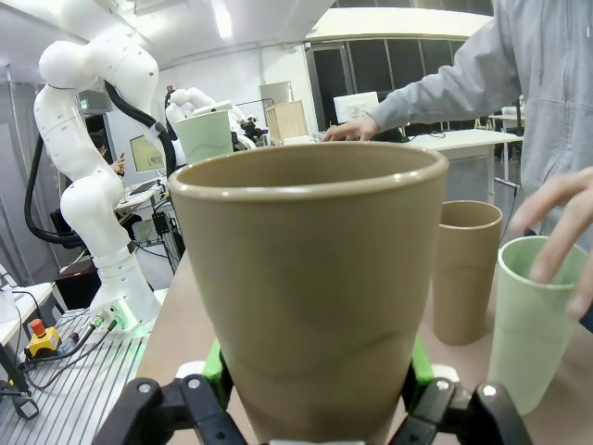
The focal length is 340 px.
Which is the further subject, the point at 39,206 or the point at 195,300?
the point at 39,206

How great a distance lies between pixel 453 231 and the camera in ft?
1.00

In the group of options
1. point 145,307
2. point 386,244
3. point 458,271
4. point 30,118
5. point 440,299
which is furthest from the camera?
point 30,118

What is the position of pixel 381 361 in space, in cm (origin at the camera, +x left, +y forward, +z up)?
(-2.4, 9.0, -3.8)

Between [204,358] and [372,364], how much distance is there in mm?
405

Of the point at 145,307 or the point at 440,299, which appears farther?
the point at 145,307

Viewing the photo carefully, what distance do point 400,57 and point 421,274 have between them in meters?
7.21

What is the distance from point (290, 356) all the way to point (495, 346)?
0.25 metres

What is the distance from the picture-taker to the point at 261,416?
4.17 inches

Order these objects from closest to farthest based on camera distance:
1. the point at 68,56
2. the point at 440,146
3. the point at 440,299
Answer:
1. the point at 440,299
2. the point at 68,56
3. the point at 440,146

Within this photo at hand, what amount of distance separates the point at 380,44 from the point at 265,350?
278.15 inches

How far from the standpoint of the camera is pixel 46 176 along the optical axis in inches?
141.79

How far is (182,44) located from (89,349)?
5.08 meters

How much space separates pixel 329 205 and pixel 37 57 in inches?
157.46

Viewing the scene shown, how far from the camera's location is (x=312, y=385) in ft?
0.29

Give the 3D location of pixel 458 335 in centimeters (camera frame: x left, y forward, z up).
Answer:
(-19.5, 35.9, -12.6)

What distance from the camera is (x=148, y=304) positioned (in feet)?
2.63

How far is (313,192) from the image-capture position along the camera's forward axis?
65 mm

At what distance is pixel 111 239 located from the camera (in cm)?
71.7

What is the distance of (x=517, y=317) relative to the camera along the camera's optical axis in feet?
0.69

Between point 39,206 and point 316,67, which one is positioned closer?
point 39,206

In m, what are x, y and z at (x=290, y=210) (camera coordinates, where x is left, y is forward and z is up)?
(0.001, 0.065, 0.004)

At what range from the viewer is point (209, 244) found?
7.5 cm
